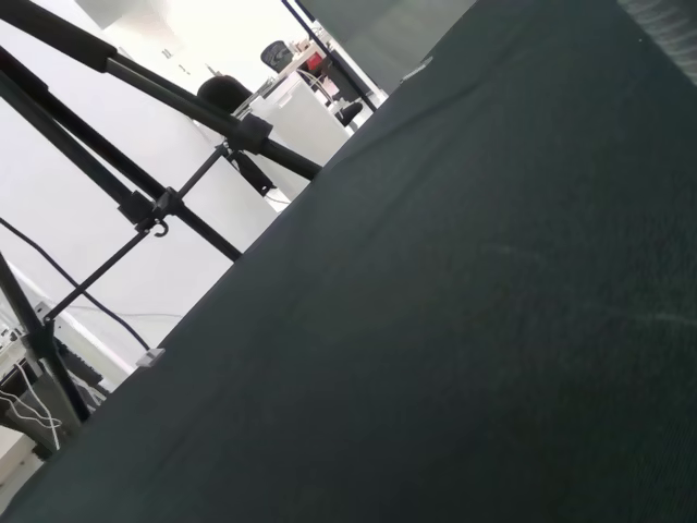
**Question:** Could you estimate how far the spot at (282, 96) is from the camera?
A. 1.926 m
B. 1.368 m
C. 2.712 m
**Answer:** C

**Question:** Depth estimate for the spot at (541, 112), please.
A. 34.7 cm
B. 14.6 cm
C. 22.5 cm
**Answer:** A

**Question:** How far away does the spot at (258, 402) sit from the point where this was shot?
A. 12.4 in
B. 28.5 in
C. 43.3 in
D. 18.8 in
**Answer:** A

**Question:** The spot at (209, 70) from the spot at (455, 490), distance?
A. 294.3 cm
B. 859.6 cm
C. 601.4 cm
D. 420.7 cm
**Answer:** B

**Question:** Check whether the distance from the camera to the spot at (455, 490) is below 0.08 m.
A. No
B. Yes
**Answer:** A

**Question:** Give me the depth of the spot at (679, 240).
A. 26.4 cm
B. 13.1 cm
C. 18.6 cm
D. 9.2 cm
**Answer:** C

